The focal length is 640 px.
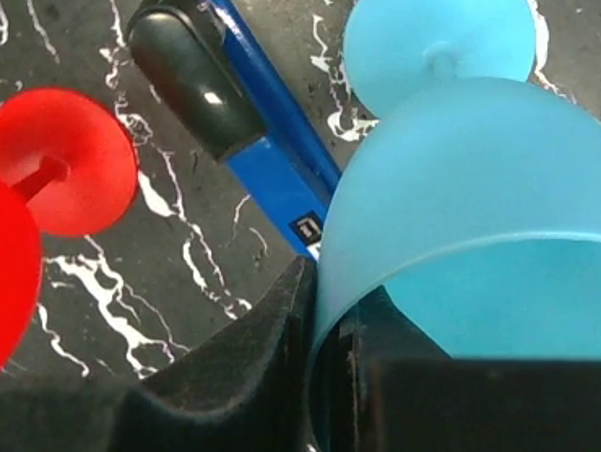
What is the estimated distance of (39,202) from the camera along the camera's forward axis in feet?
1.063

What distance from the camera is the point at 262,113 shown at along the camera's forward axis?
25.4 centimetres

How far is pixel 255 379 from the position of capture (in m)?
0.074

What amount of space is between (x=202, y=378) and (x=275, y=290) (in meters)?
0.041

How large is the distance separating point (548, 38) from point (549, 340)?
0.174 m

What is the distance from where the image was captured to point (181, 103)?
24.4cm

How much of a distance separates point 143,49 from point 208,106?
3.1 cm

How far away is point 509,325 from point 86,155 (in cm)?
22.5

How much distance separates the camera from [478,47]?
23.3 centimetres

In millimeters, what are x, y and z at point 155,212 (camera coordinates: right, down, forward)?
(-71, -7, 324)

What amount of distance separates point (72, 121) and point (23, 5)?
0.054 m

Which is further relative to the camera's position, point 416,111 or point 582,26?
point 582,26

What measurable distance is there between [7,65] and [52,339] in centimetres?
14.5

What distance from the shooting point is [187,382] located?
0.076m

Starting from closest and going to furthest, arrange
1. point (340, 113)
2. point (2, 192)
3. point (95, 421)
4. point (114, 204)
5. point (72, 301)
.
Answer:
point (95, 421)
point (2, 192)
point (340, 113)
point (114, 204)
point (72, 301)

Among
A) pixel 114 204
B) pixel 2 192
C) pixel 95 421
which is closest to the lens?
pixel 95 421

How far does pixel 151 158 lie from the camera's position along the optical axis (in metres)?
0.313

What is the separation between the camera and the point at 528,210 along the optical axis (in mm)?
98

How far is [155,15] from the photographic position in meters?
0.230

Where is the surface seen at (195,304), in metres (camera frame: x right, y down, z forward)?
(-0.054, 0.041, 0.342)

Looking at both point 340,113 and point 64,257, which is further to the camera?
point 64,257

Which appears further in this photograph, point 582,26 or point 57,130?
point 57,130

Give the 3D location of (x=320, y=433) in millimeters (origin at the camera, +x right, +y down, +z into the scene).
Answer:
(4, 39, 122)
